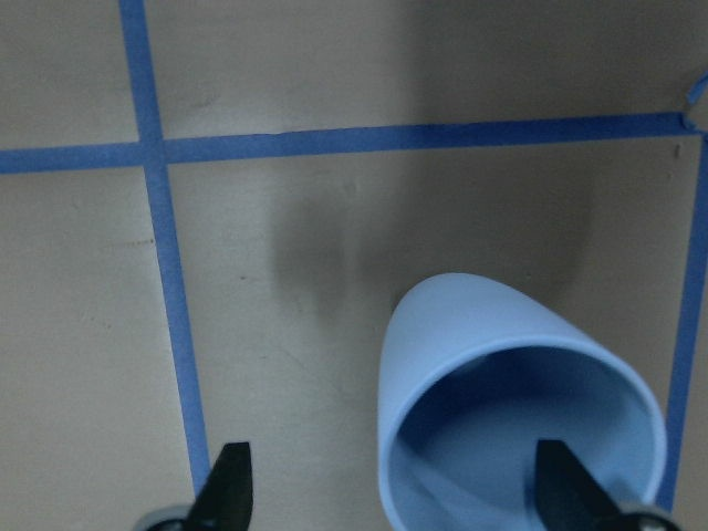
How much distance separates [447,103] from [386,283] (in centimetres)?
8.2

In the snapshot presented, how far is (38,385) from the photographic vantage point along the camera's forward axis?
0.243 meters

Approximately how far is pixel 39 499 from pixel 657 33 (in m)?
0.360

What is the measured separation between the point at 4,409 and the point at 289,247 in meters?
0.162

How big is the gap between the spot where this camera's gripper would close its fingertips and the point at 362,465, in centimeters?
10.8

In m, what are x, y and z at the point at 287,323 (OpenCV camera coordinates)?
(-0.033, 0.027, 0.237)

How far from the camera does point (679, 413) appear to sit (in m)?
0.253

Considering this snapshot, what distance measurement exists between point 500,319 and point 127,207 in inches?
6.37

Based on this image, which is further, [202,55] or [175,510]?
[175,510]

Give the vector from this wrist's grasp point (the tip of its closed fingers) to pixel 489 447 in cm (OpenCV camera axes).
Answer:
(3.8, 1.1, 3.4)

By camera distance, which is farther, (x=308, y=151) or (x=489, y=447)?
(x=308, y=151)

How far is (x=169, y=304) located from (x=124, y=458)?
3.44 inches

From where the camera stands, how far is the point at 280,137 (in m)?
0.214

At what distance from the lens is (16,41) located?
7.93 inches

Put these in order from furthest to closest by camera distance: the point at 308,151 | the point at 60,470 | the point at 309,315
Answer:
the point at 60,470 → the point at 309,315 → the point at 308,151

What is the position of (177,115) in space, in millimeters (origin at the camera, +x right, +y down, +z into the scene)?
(-75, -61, 211)

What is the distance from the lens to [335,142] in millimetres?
215

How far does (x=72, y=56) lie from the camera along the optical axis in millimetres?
204

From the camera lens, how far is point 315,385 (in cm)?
24.6

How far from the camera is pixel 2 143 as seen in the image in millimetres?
212

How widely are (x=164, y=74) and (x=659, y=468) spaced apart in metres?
0.221

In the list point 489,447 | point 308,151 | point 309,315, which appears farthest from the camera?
point 309,315

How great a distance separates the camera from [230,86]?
8.19 inches

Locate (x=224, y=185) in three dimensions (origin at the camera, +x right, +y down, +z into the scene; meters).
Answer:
(-0.058, -0.034, 0.219)

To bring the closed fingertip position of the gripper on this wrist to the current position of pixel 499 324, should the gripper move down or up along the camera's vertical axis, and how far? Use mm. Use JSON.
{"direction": "up", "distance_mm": 40}

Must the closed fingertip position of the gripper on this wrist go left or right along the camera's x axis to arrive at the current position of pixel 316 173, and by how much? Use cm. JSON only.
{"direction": "left", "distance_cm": 3.0}
